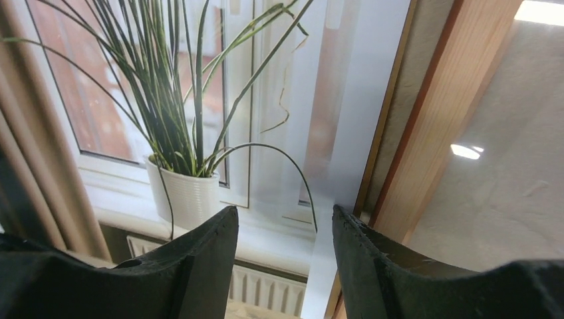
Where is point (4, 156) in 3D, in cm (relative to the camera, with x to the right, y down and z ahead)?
(-18.5, -0.5, 18.6)

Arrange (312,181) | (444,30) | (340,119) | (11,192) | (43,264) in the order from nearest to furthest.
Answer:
(43,264)
(444,30)
(340,119)
(312,181)
(11,192)

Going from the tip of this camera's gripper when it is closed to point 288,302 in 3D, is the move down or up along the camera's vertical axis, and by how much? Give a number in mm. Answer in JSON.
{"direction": "down", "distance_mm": 78}

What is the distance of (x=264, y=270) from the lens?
0.202 m

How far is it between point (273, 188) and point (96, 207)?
0.150 m

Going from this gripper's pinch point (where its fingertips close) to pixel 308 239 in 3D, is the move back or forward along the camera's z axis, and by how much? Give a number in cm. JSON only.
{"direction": "forward", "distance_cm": 2.5}

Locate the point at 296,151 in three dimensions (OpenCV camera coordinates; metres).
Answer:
(0.005, -0.006, 0.144)

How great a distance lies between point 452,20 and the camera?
0.097 metres

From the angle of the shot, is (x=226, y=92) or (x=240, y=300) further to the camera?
(x=240, y=300)

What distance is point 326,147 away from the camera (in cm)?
13.7

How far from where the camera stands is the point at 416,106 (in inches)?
4.54

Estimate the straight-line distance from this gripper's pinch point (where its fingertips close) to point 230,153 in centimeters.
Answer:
4.4

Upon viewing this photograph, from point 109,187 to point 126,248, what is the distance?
57mm

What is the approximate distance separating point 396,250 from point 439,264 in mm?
15

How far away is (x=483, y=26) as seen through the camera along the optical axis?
0.312 feet

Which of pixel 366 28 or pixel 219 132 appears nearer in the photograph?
pixel 366 28

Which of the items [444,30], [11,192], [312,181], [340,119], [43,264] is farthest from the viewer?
[11,192]

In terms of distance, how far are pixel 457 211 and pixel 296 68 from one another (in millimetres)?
98

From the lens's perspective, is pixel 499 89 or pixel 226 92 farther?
pixel 226 92

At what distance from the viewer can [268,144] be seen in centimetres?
14.8

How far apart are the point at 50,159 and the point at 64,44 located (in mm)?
81

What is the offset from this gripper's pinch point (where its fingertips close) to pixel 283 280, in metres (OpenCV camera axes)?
(-0.001, 0.055, 0.053)

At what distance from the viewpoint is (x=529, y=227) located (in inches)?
4.95

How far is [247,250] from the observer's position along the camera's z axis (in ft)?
0.642

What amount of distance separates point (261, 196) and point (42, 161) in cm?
15.3

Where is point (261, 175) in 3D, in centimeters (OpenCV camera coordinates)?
(-1.5, 0.6, 16.0)

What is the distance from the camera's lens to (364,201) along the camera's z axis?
0.146 metres
